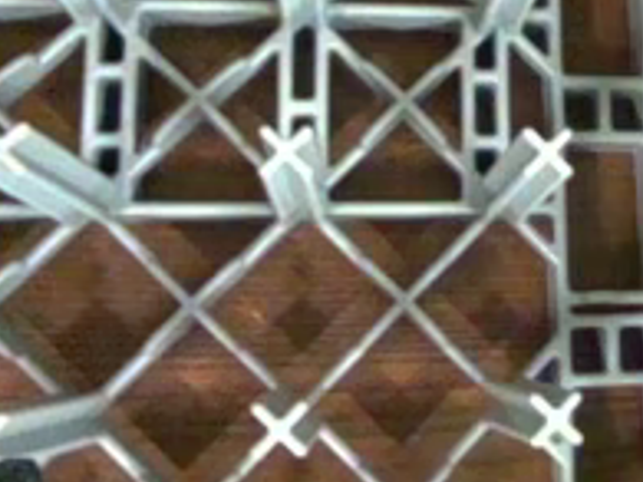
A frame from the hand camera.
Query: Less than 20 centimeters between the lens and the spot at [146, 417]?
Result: No
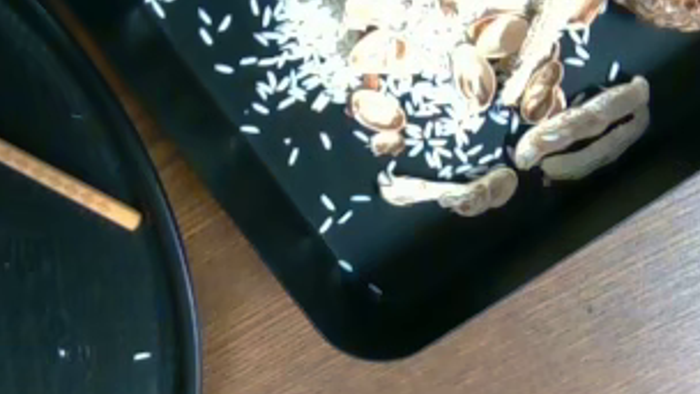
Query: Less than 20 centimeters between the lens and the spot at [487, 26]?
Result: No
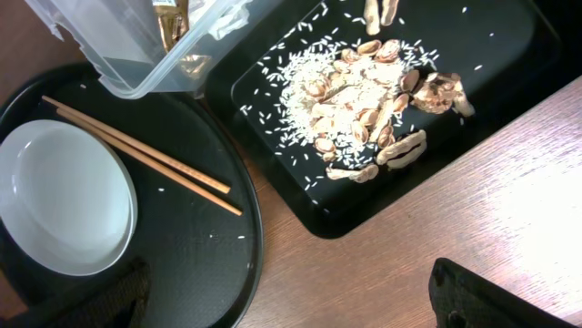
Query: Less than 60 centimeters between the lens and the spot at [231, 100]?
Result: Yes
